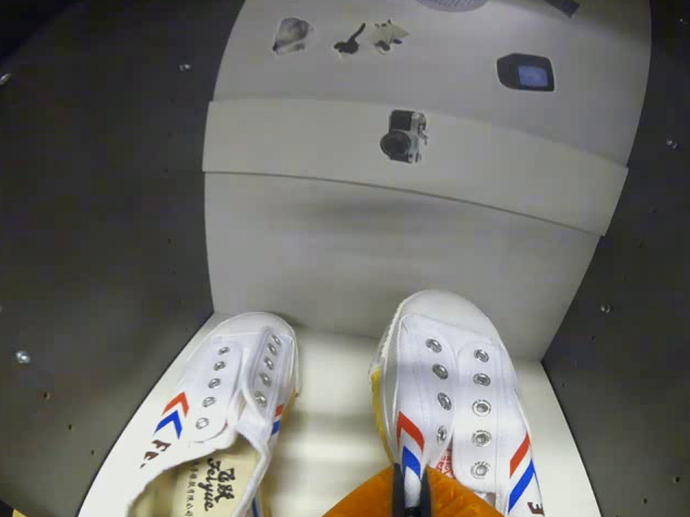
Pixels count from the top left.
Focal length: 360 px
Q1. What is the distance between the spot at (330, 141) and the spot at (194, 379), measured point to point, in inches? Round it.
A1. 8 in

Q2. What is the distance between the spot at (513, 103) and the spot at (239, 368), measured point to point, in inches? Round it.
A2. 10 in

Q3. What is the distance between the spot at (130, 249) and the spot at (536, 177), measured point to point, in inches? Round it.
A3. 11 in

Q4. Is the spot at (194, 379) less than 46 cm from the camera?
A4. Yes.

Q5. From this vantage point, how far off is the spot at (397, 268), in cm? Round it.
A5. It's about 27 cm away.

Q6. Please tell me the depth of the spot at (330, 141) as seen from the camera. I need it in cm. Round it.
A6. It's about 24 cm away.

